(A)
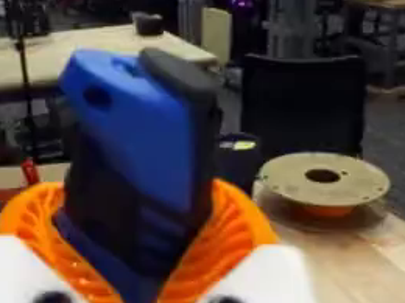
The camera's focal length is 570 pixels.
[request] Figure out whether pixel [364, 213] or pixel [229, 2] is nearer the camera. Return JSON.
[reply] {"answer": "pixel [364, 213]"}
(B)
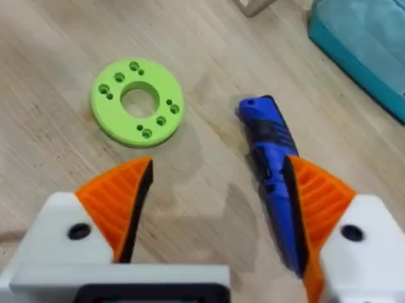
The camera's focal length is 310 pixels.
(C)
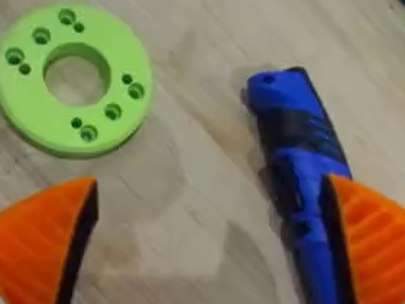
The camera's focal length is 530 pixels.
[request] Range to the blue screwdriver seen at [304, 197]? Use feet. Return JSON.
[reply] {"answer_ft": 1.1}
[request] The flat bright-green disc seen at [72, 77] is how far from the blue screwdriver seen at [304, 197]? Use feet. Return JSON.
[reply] {"answer_ft": 0.5}
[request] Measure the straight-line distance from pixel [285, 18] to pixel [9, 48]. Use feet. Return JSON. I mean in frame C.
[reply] {"answer_ft": 0.6}
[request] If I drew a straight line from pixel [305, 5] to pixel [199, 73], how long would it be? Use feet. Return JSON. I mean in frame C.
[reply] {"answer_ft": 0.3}
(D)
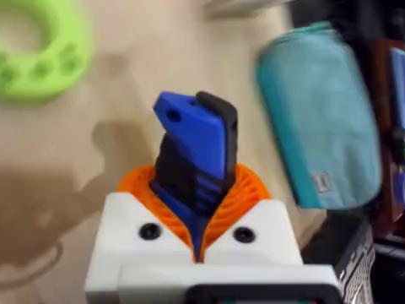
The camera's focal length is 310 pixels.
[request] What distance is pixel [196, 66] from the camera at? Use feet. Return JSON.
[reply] {"answer_ft": 1.1}
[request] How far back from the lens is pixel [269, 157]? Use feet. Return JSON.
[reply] {"answer_ft": 1.3}
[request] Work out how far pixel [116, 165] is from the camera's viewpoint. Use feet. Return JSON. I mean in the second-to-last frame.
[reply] {"answer_ft": 1.0}
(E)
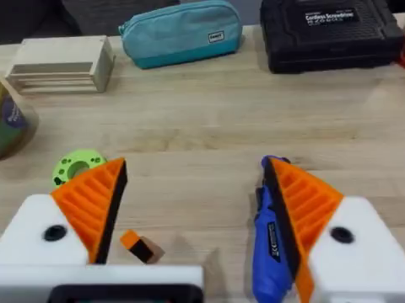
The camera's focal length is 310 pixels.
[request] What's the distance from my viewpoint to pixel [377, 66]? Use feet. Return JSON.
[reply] {"answer_ft": 1.9}
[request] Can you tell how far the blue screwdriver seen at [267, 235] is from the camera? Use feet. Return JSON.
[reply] {"answer_ft": 1.3}
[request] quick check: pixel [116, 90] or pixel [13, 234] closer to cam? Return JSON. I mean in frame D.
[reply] {"answer": "pixel [13, 234]"}
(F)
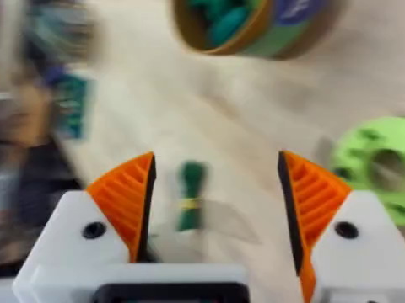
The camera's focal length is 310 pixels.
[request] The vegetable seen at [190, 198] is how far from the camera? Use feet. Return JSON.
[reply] {"answer_ft": 1.5}
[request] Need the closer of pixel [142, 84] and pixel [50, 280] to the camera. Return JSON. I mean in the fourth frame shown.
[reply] {"answer": "pixel [50, 280]"}
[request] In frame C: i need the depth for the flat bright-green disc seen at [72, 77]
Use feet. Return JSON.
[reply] {"answer_ft": 1.0}
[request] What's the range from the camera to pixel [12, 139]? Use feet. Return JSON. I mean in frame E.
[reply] {"answer_ft": 1.8}
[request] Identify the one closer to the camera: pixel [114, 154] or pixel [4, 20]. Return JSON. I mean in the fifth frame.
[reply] {"answer": "pixel [114, 154]"}
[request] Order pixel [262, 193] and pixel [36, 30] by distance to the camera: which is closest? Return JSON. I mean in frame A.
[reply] {"answer": "pixel [262, 193]"}
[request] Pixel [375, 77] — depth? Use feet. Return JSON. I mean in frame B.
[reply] {"answer_ft": 1.3}
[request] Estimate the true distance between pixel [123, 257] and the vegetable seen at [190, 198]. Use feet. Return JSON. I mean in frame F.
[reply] {"answer_ft": 1.1}
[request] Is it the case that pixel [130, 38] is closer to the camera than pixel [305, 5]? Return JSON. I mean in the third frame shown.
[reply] {"answer": true}
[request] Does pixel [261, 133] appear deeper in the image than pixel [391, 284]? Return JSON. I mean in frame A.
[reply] {"answer": true}
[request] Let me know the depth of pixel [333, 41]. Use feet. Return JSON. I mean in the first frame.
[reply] {"answer_ft": 14.7}
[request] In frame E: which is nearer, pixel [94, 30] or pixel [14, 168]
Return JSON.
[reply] {"answer": "pixel [14, 168]"}
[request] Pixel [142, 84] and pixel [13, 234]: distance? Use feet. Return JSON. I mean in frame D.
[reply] {"answer_ft": 0.5}
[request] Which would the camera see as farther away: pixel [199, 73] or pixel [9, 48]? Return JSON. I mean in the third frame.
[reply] {"answer": "pixel [199, 73]"}
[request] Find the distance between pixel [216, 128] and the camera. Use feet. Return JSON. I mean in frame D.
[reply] {"answer_ft": 0.5}
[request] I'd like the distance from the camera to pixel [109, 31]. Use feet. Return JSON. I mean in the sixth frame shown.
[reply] {"answer_ft": 2.3}
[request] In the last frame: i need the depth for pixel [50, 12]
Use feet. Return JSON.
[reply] {"answer_ft": 2.1}
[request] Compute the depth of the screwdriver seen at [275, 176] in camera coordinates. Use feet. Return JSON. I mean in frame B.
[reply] {"answer_ft": 1.0}
